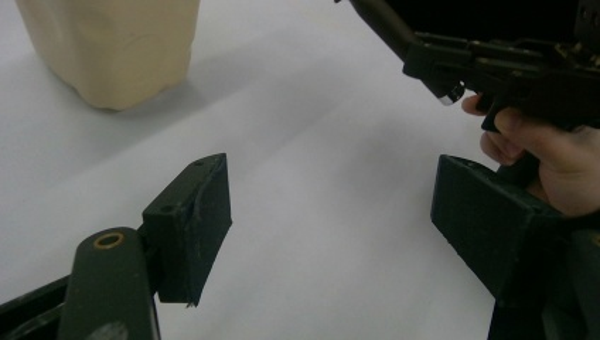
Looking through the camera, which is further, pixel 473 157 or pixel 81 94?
pixel 473 157

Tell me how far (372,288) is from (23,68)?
0.958 ft

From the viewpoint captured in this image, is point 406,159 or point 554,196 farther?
point 406,159

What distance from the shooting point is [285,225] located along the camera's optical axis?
0.748 feet

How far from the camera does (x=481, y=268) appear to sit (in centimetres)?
8.3

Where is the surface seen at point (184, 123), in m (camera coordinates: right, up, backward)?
(-0.089, 0.036, -0.237)

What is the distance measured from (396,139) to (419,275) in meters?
0.140

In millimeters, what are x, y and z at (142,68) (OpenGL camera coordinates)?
(-102, 65, -197)

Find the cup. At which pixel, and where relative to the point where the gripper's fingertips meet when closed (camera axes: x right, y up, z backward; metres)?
(112, 43), offset (-0.112, 0.071, -0.053)

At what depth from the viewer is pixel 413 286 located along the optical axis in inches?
9.69

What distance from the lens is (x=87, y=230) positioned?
177 millimetres

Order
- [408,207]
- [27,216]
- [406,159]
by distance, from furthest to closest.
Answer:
1. [406,159]
2. [408,207]
3. [27,216]

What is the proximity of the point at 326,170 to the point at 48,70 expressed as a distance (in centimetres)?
21.9

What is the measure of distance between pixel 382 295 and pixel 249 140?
15.9 centimetres

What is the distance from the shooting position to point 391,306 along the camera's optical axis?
0.752 feet

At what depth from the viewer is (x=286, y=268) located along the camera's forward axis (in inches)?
8.36

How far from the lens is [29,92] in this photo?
203 millimetres

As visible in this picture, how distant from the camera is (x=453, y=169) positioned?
0.312 feet
